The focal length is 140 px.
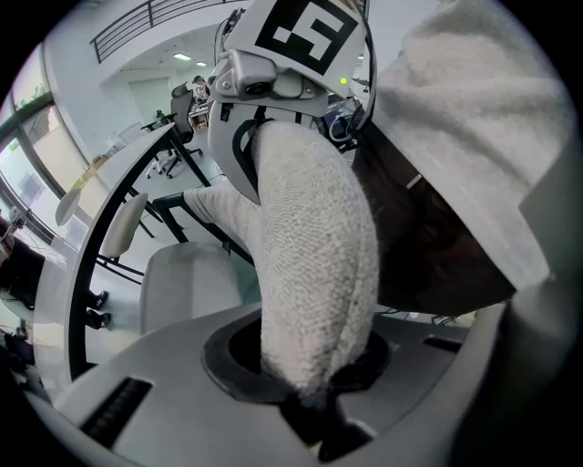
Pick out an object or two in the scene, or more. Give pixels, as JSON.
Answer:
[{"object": "nubbly cream backrest", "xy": [314, 265]}, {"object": "seat", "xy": [187, 284]}]

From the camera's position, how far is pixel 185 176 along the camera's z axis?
142.3cm

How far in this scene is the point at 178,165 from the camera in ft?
5.08
